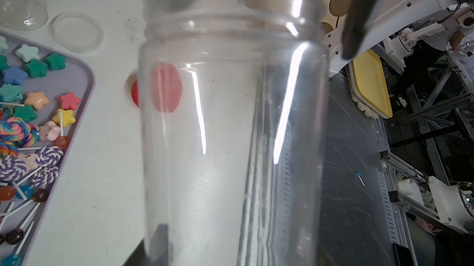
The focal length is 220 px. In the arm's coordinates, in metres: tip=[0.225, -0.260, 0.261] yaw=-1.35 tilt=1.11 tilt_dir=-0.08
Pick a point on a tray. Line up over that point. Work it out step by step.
Tray: pixel (87, 78)
Spot straight below the gripper: (130, 250)
Gap right in the picture: about -0.108 m
Gap up in the picture: about 0.203 m
Picture right, in the arm's axes = (cos(yaw), sin(yaw)) = (cos(-1.35), sin(-1.35)) = (0.219, -0.976)
Picture up, in the arm's axes = (-sin(yaw), cos(yaw)) = (0.976, 0.219)
Move = gap right * picture right + gap up * picture up = -0.108 * (0.219, -0.976) + 0.203 * (0.976, 0.219) = (0.174, 0.150) m
Target = tip + move = (0.225, -0.260) + (0.174, 0.150) = (0.399, -0.110) m
Length of the move = sqrt(0.174^2 + 0.150^2) = 0.230 m
Lined up before the move (within 0.02 m)? 0.230 >= 0.02, so no
